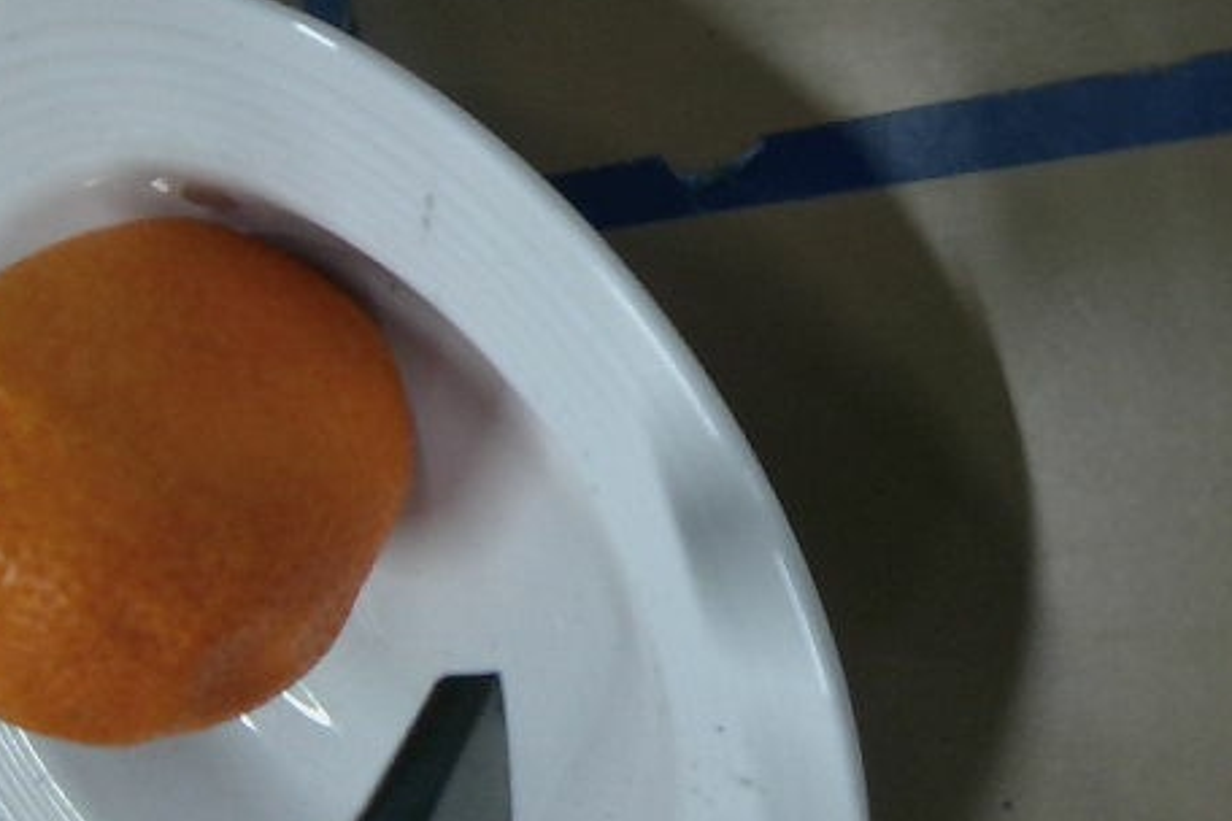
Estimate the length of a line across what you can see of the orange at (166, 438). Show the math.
Physical size ≈ 7.3 cm
Endpoints: (166, 220), (166, 733)
Size in pixels = 733 − 220 = 513 px
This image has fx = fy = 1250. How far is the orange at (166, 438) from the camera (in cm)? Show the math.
Depth = focal length × physical size / size in pixels = 1250 × 7.3 / 513 = 17.8 cm
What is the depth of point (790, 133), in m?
0.172
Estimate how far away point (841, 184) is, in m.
0.170
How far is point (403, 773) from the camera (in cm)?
12.1
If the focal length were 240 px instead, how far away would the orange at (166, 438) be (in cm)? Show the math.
Depth = focal length × physical size / size in pixels = 240 × 7.3 / 513 = 3.4 cm
